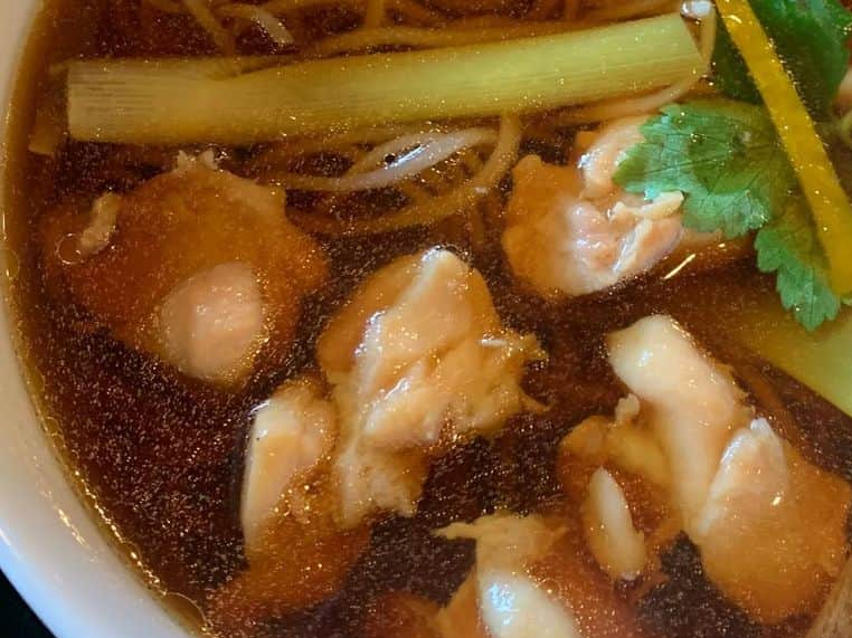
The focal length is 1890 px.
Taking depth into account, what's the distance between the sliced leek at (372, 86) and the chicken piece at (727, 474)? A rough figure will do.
around 7 centimetres

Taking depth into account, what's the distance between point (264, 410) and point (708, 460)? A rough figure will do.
around 6 centimetres

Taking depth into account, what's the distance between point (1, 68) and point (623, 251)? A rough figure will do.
around 8 centimetres

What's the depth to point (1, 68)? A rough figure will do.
around 23 centimetres

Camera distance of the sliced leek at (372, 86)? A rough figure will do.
around 25 centimetres

